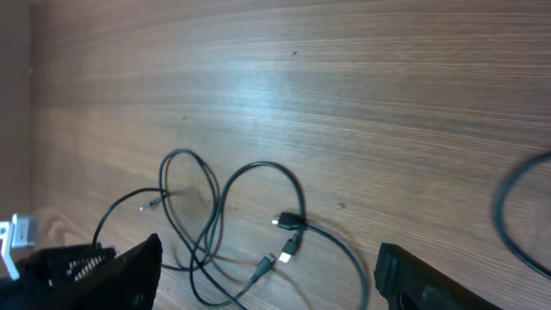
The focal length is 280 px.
Of point <122, 29> and point <29, 66>, the one in front from the camera's view is point <122, 29>.
The straight-line distance between point <467, 195> and point <29, 66> is 1.060 meters.
Point <467, 195> has a depth from the camera of 0.277 meters.
Measured from the camera, point <461, 114> is 0.275 meters away.
The camera's distance to point <312, 165> comes out to 0.360 meters.
The 3D distance between point <461, 114> and point <15, 294> comes to 0.532 meters.
Point <15, 294> has a depth from the camera of 0.325 meters.
The camera's distance to point <84, 114> comes out to 0.645 meters.
